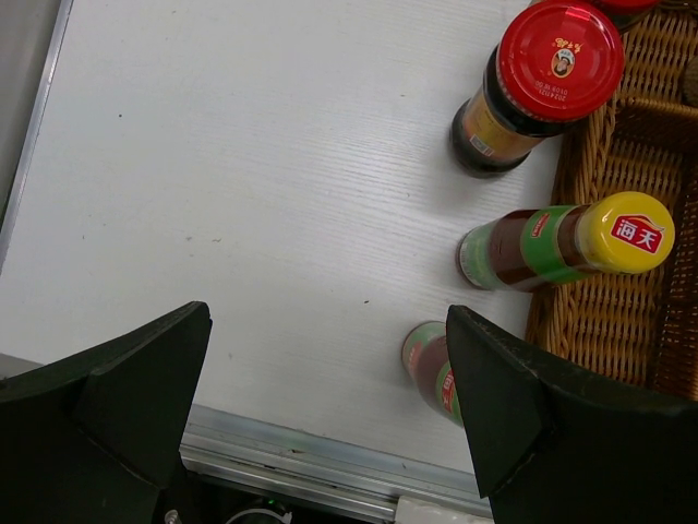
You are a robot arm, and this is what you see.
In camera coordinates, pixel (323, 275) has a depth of 35.7cm.
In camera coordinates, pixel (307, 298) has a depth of 35.6cm.
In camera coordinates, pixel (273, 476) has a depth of 35.3cm.
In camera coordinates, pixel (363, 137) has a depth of 36.1cm.
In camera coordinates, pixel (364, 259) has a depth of 35.6cm.
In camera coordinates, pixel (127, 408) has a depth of 9.6cm.
